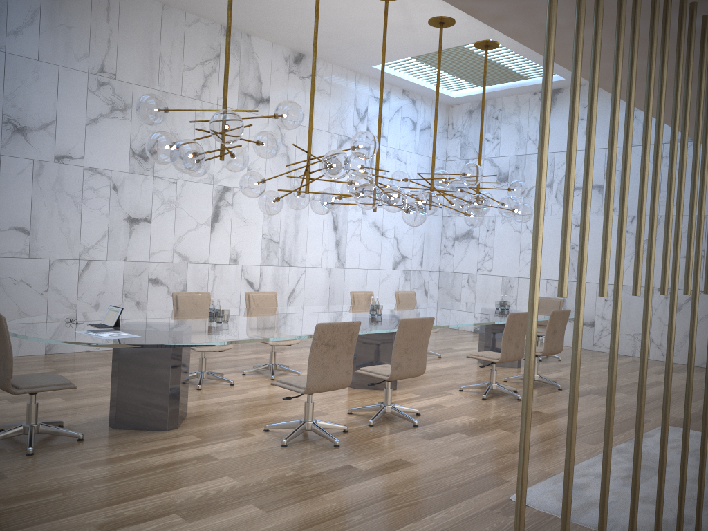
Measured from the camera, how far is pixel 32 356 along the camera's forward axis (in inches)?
308

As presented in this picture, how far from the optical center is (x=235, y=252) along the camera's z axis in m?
9.99

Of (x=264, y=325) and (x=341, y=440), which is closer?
(x=341, y=440)

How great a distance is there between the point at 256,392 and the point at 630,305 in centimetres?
742

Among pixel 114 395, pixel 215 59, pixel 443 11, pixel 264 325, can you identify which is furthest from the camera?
pixel 215 59

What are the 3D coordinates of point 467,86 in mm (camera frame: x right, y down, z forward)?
(2326, -3670, 12542)

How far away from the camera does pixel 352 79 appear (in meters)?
11.6

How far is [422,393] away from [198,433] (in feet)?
9.23

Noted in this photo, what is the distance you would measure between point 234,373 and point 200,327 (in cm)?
237

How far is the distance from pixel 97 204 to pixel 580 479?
6.91 metres

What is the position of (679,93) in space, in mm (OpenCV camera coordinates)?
(1054, -556, 1986)

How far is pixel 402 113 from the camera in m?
12.7

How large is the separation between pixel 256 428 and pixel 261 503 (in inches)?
62.0

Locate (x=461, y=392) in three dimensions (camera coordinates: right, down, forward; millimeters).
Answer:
(1254, 1480, 7152)

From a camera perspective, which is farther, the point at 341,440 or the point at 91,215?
the point at 91,215

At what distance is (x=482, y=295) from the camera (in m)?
13.1

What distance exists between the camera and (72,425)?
199 inches

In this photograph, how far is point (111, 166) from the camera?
848 centimetres

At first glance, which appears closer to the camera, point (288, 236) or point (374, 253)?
point (288, 236)

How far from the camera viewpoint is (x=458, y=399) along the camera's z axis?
6.76 m

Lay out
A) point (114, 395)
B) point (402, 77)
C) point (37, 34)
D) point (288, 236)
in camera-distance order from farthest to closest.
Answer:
point (402, 77)
point (288, 236)
point (37, 34)
point (114, 395)

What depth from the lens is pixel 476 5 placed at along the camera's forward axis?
7.54 feet

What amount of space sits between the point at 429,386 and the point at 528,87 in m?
7.25
